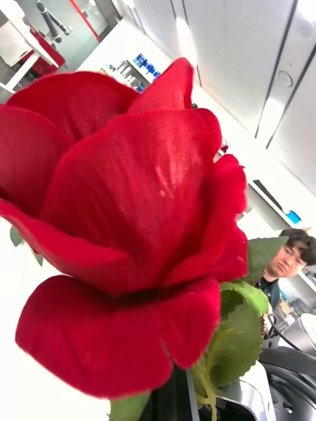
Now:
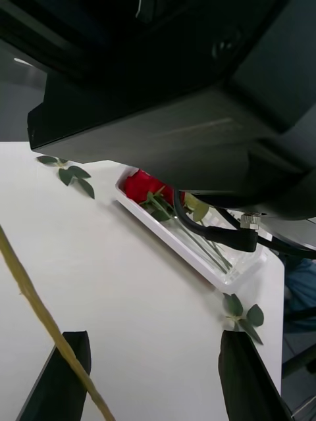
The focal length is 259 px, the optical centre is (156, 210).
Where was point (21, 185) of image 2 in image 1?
out of view
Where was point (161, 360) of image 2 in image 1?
out of view
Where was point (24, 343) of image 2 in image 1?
out of view
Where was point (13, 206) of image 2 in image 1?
out of view
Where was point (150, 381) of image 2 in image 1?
out of view
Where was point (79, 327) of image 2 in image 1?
out of view
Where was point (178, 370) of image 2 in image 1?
out of view
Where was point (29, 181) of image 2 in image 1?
out of view
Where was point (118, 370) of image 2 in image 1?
out of view
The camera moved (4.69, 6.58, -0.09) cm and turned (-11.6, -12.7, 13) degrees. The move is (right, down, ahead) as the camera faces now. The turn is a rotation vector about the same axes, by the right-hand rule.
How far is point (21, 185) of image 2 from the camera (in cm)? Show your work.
Match in image 1: out of view, so can't triangulate
Estimated depth ≈ 48.8 cm
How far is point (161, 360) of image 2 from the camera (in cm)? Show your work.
Match in image 1: out of view, so can't triangulate
Estimated depth ≈ 35.5 cm
